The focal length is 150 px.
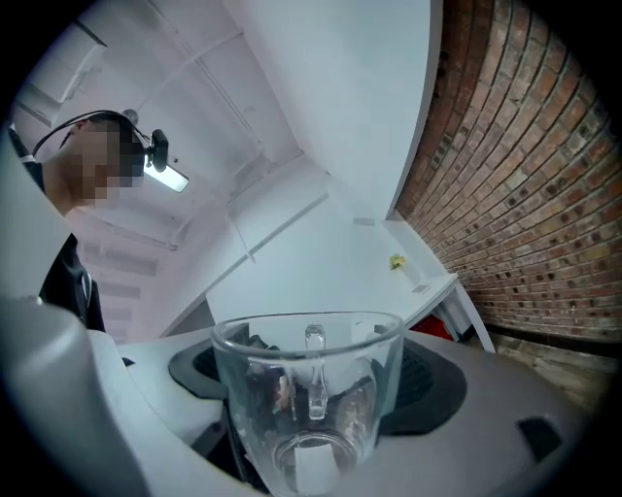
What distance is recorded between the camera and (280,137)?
1727 millimetres

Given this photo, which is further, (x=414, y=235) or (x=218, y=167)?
(x=218, y=167)

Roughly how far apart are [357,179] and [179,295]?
319.4cm

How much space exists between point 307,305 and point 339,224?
942 mm

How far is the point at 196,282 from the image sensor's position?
1942mm

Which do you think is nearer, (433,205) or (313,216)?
(433,205)

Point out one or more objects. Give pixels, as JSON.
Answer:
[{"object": "handle", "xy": [311, 398]}]

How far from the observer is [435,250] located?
106.0 cm

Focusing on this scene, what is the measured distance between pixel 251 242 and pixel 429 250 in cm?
197.6

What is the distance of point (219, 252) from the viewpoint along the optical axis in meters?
1.940

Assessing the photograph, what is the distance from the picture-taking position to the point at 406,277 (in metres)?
1.169

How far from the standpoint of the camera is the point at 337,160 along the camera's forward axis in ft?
4.302

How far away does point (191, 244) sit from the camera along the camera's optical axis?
218.7 centimetres

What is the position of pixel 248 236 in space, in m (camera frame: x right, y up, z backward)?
(-0.830, 0.204, -1.847)

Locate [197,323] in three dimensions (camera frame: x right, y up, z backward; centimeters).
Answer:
(-199.1, -126.5, -205.1)

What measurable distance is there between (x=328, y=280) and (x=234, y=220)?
5.204 ft

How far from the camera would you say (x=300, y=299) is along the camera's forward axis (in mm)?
1521
